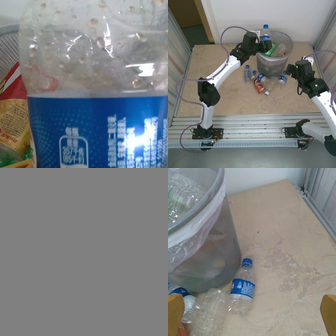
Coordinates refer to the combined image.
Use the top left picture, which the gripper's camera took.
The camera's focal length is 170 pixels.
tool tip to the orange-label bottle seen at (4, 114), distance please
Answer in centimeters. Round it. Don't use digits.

eleven centimetres

